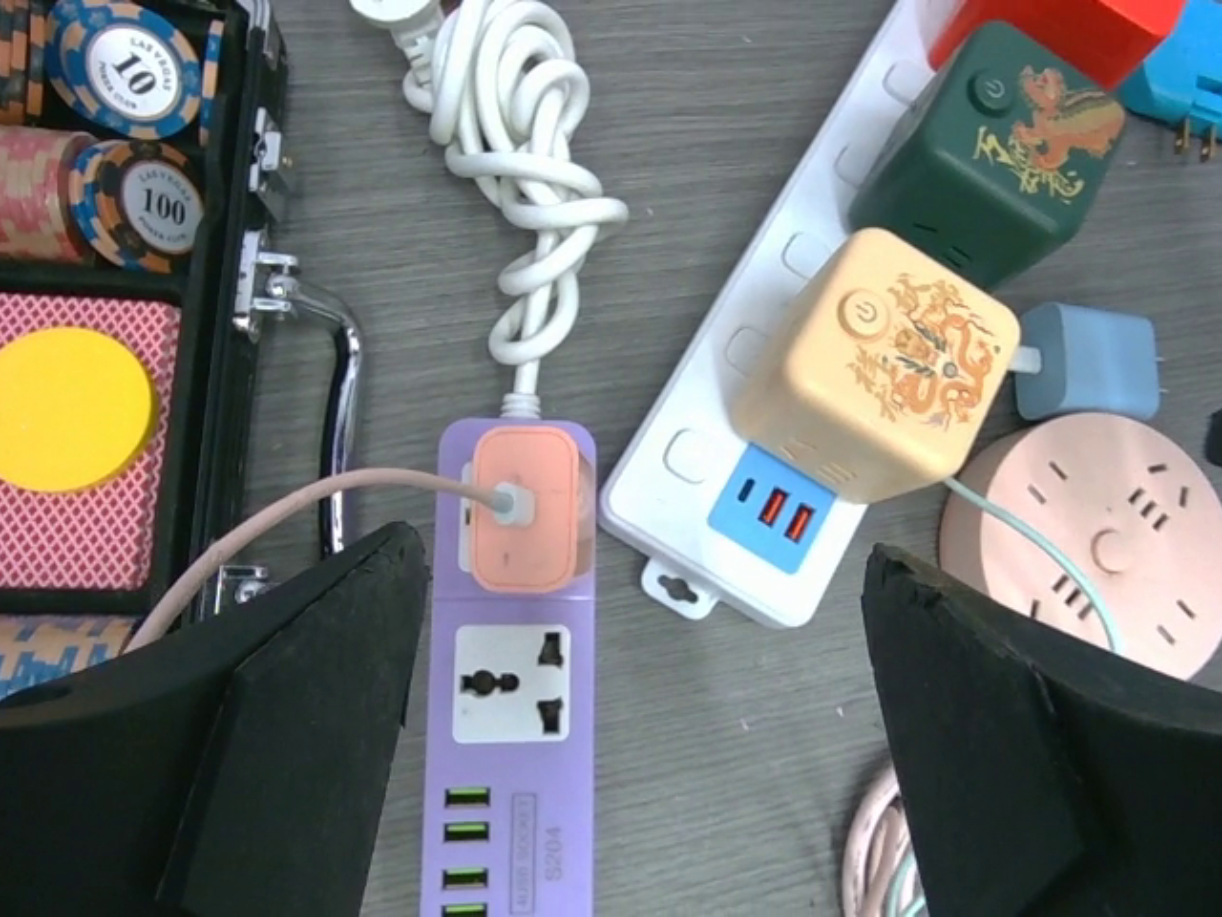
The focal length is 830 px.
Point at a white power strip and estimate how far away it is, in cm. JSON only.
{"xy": [682, 463], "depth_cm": 26.5}
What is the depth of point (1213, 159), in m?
0.364
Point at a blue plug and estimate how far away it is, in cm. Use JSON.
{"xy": [1205, 85], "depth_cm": 35.4}
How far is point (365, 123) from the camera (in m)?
0.300
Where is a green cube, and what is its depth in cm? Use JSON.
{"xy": [991, 167], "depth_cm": 23.7}
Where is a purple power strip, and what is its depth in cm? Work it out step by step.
Pixel: (508, 831)
Edges: (428, 705), (594, 707)
Apparent size = √((594 − 428)² + (707 − 705)²) = 166 px
Physical size ≈ 4.8 cm
Depth = focal length × physical size / apparent size = 830 × 4.8 / 166 = 24.0 cm
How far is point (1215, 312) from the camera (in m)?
0.348
